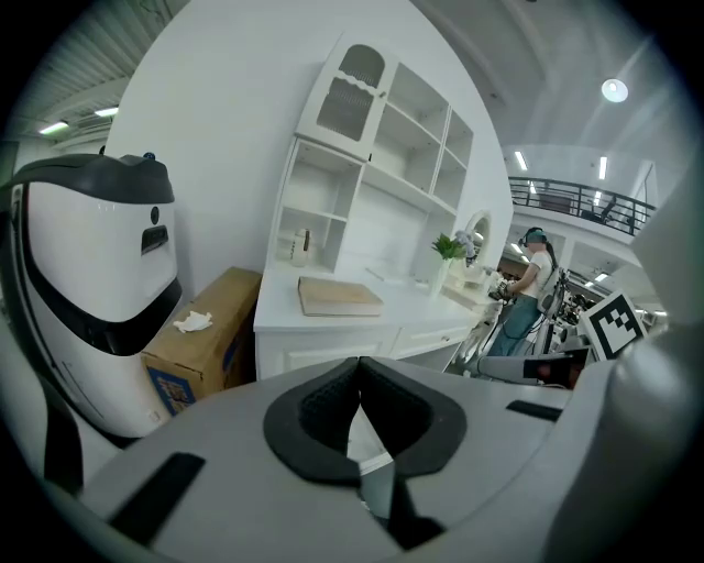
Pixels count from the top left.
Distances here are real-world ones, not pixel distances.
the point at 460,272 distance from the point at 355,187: 1433 mm.
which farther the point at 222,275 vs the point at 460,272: The point at 460,272.
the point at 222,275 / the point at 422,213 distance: 1259 mm.
